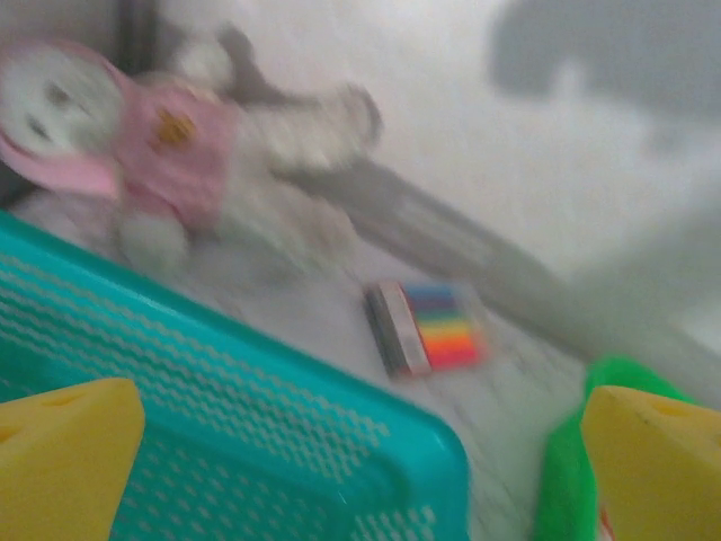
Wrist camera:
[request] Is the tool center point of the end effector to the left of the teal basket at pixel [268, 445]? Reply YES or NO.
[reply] NO
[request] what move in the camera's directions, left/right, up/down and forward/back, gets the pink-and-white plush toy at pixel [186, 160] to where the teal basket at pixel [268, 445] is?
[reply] Right by 79 millimeters, down by 210 millimeters, back by 57 millimeters
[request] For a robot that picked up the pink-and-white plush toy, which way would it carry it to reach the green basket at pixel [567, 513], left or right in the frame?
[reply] Right
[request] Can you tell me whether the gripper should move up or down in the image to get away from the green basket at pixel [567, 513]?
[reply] Up
